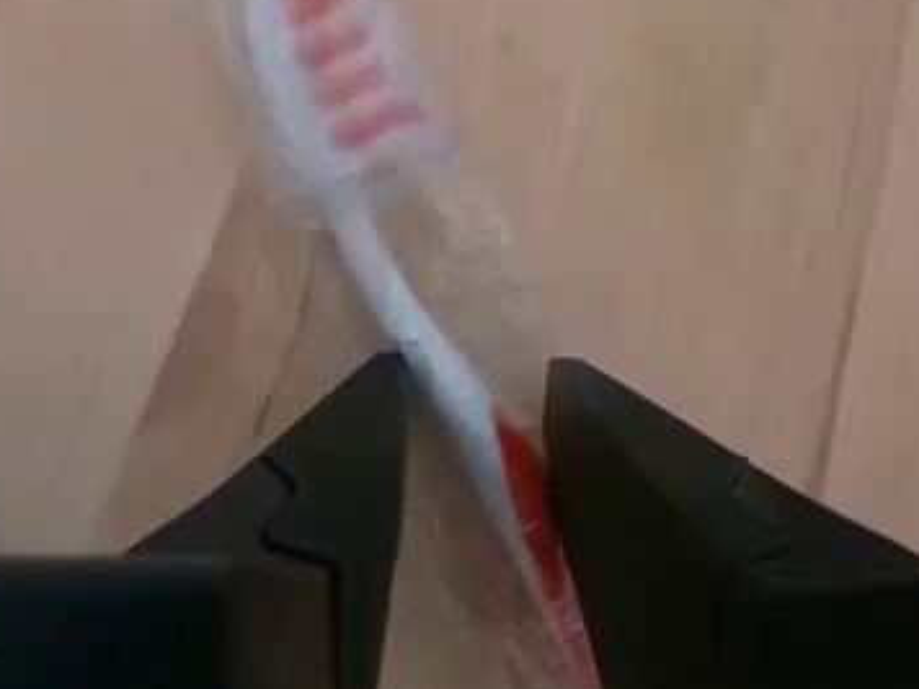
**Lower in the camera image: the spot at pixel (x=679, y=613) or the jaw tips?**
The spot at pixel (x=679, y=613).

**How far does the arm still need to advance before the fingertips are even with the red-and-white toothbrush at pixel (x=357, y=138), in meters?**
0.011 metres.

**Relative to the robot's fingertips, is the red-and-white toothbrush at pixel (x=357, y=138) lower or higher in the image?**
Higher.

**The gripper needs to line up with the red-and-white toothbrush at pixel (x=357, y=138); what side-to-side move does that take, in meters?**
Left 0.018 metres.

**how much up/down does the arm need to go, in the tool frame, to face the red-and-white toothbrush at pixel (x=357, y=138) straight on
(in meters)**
Up 0.030 metres.

